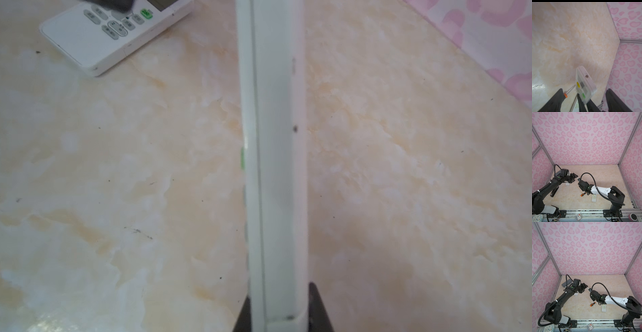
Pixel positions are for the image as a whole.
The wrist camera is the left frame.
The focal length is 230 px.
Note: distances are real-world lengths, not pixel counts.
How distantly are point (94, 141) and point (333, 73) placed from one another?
0.836ft

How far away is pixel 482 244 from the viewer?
24.4 cm

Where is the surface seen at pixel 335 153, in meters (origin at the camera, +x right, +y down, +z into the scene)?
(0.076, -0.012, 0.240)

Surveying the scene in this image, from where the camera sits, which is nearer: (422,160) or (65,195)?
(65,195)

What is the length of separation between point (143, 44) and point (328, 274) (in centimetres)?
26.9

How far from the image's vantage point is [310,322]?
0.069 meters

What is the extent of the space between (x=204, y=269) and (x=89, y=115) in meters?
0.156

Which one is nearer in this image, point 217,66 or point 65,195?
point 65,195

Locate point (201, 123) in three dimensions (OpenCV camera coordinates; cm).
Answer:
(-6.0, -3.8, 22.1)

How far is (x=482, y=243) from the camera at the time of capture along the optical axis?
24.4cm

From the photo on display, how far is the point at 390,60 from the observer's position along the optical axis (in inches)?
12.02

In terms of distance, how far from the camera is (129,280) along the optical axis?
0.562 feet

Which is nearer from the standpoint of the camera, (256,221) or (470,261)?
(256,221)

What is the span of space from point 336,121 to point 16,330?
0.299 meters

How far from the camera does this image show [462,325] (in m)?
0.209

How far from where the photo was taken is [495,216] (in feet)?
0.855

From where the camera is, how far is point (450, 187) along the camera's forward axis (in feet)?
0.851

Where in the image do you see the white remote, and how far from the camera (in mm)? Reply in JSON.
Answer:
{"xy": [275, 143], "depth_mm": 53}
